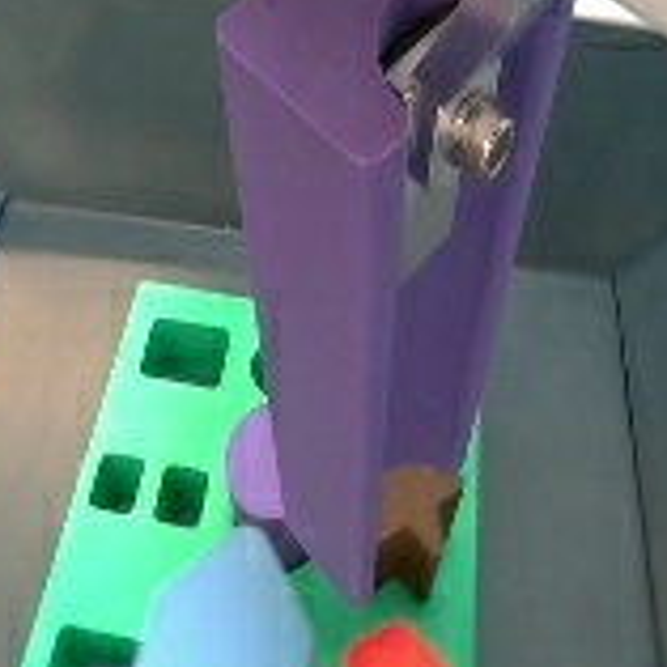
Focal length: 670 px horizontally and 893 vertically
**Question:** Is distance camera to pixel 167,520 smaller than 10 inches? Reply YES or NO.
**Answer:** NO

**Question:** What's the distance between pixel 656,244 and pixel 167,520? A rough figure will do.
**Answer:** 15 inches

**Question:** What is the depth value of pixel 95,558? A rough figure will do.
**Answer:** 14 inches

**Question:** Can you tell how much farther the camera is from pixel 150,235 than from pixel 27,418? A rough figure will do.
**Answer:** 3 inches

**Question:** what is distance of pixel 656,244 to the camera
A rough figure will do.
**Answer:** 19 inches

**Question:** what is distance of pixel 65,397 to the camera
A rough figure will do.
**Answer:** 18 inches

